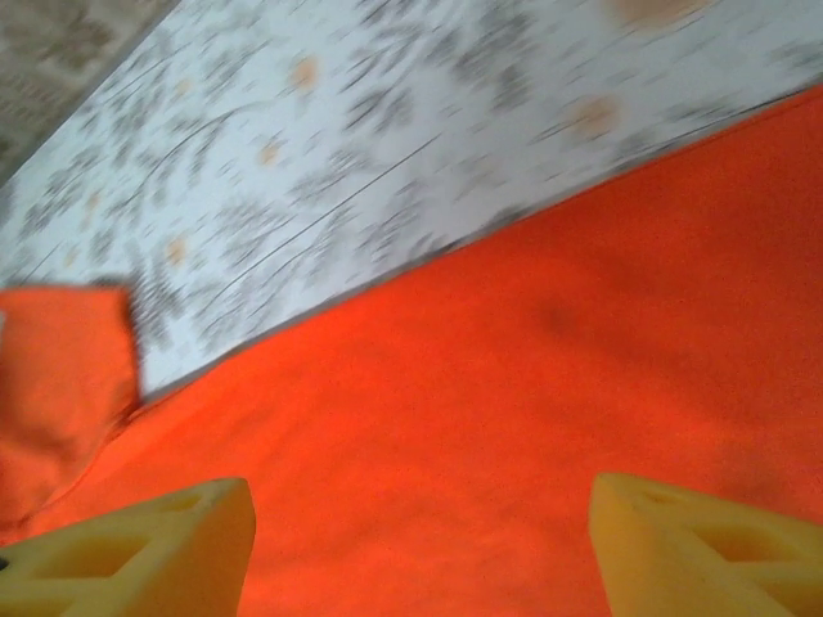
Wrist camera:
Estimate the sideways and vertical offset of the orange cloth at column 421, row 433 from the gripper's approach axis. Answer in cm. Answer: 0.2cm right, then 5.0cm down
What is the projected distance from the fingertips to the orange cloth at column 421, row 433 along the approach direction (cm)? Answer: approx. 8.1cm
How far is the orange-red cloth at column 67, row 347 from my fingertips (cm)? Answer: approx. 30.5cm
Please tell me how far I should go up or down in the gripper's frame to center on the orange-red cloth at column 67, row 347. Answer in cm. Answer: 8.1cm down
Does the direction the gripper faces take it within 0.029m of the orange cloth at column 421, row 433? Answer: no
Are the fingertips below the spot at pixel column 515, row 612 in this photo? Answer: no
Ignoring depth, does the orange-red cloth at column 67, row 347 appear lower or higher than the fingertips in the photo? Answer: higher
